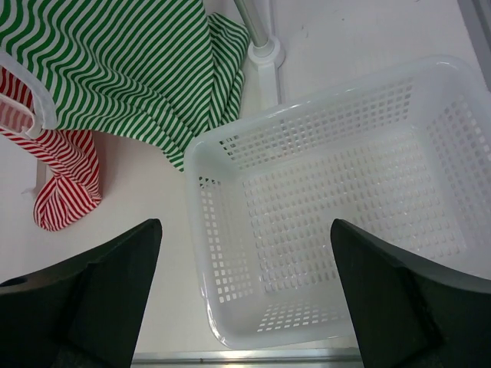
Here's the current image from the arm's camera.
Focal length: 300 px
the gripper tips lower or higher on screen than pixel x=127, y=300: higher
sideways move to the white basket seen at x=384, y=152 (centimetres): right 19.5
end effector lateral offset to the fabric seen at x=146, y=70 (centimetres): left 14.6
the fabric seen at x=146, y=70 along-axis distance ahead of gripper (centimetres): 33.0
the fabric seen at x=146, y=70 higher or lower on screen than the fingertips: higher
